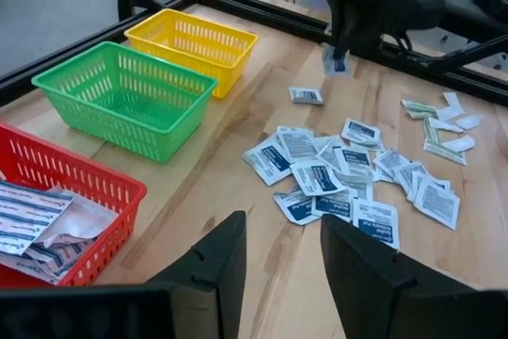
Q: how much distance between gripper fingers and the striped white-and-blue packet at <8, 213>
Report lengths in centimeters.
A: ~22.5 centimetres.
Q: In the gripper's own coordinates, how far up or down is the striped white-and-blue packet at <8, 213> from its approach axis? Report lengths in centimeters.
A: 4.9 centimetres down.
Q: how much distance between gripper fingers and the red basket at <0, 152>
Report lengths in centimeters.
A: ~27.5 centimetres.
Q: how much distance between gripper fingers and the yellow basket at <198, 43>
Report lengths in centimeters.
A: ~43.9 centimetres.
